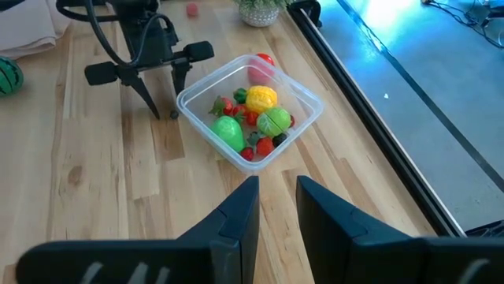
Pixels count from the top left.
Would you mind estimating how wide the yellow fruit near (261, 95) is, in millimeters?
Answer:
About 50 mm across.
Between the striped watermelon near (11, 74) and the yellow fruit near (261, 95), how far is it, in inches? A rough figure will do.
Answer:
Best guess: 16 in.
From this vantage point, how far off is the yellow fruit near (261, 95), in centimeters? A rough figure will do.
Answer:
Roughly 42 cm from the viewpoint.
